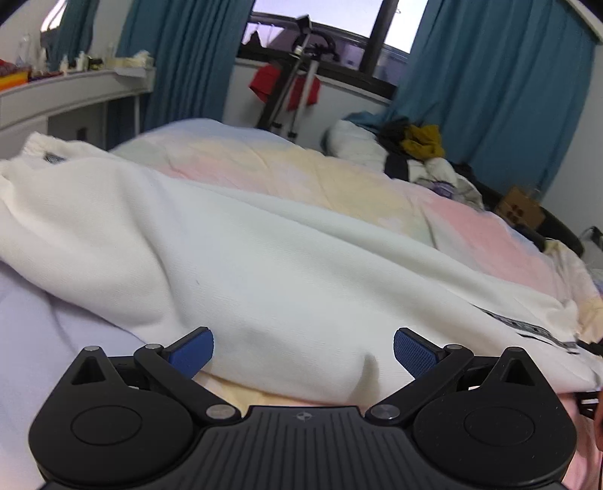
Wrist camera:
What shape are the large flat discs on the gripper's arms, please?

They are round.

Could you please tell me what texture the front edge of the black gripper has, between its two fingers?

Ridged, with fine parallel grooves

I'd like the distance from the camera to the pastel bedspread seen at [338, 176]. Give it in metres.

0.592

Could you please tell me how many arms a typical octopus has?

A typical octopus has eight arms.

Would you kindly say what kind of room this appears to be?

A bedroom

